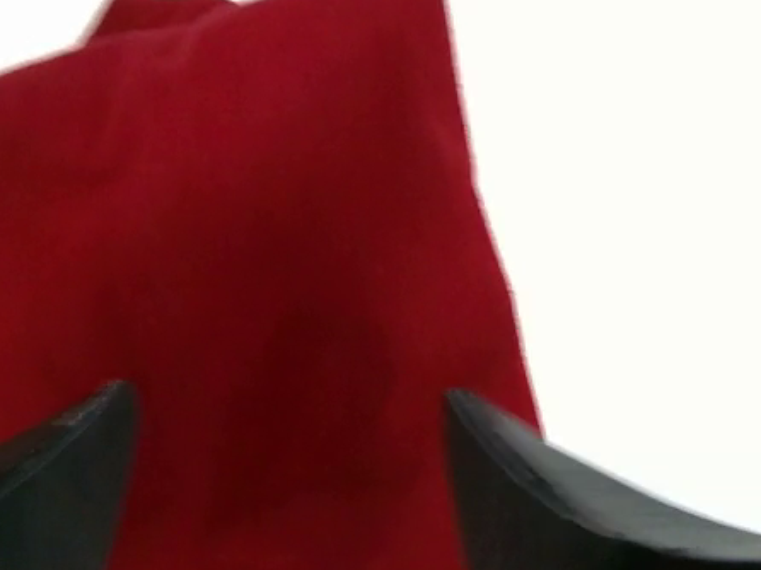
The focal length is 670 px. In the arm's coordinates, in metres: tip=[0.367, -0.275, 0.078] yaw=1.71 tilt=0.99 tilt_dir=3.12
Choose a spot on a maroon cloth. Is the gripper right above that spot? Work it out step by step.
Maroon cloth: at (209, 205)
Where the gripper would land: (244, 393)
Gap right in the image ≈ -0.015 m
Gap up in the image ≈ 0.052 m
Image right, in the arm's axes = (cos(yaw), sin(yaw)) = (cos(1.71), sin(1.71)) = (-0.139, 0.990)
Image up, in the arm's axes = (-sin(yaw), cos(yaw)) = (-0.990, -0.139)
Move = gap right · image right + gap up · image up = -0.015 · (-0.139, 0.990) + 0.052 · (-0.990, -0.139) = (-0.049, -0.022) m
New position = tip + move = (0.367, -0.275) + (-0.049, -0.022) = (0.318, -0.297) m
Distance to move = √((-0.049)² + (-0.022)²) = 0.054 m
Lined up (within 0.02 m)? 0.054 ≥ 0.02, so no
